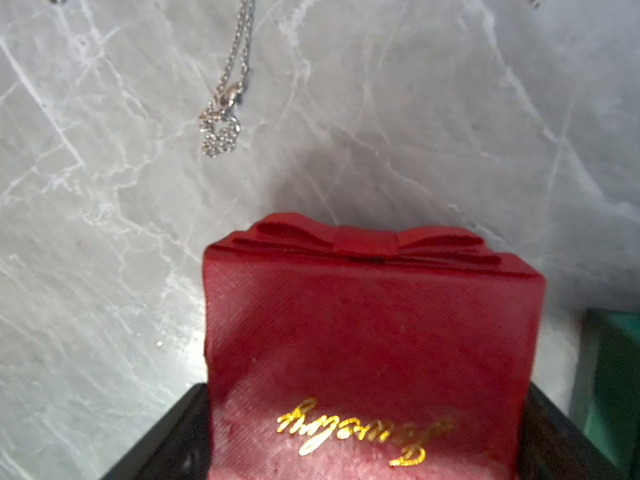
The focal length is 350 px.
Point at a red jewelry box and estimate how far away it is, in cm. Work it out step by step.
Location: (371, 335)
Edges: (208, 367), (530, 367)
Apparent size = 530 − 208 = 322 px
Real size ≈ 7.9 cm
Distance = focal length × real size / apparent size = 350 × 7.9 / 322 = 8.6 cm
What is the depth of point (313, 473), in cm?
9.1
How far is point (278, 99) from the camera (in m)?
0.12
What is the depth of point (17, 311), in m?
0.13
